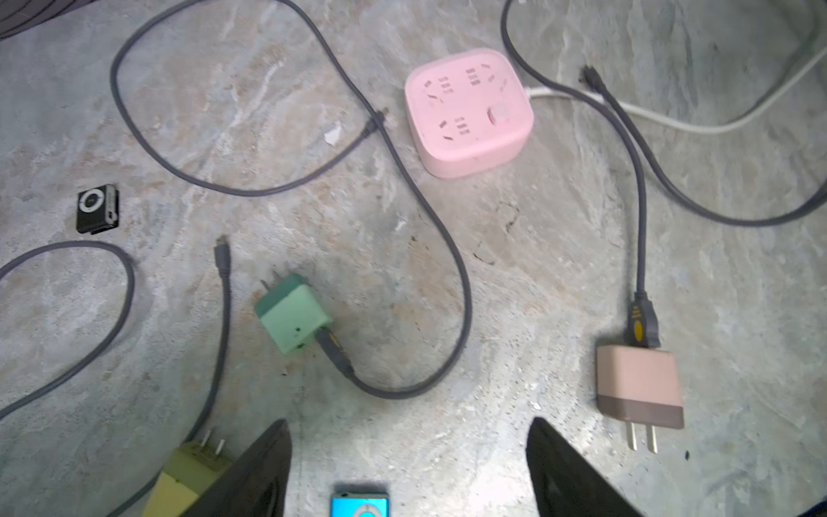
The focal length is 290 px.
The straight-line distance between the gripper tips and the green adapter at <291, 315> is 14.6 cm.
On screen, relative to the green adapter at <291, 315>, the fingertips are lower.
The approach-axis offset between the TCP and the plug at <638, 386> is 7.2 cm.
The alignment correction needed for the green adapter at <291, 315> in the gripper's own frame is 8.5 cm left and 3.9 cm down.
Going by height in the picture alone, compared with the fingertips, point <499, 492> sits lower.
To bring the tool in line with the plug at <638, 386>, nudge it right.
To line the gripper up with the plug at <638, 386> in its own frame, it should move 15.0 cm right and 6.3 cm down.
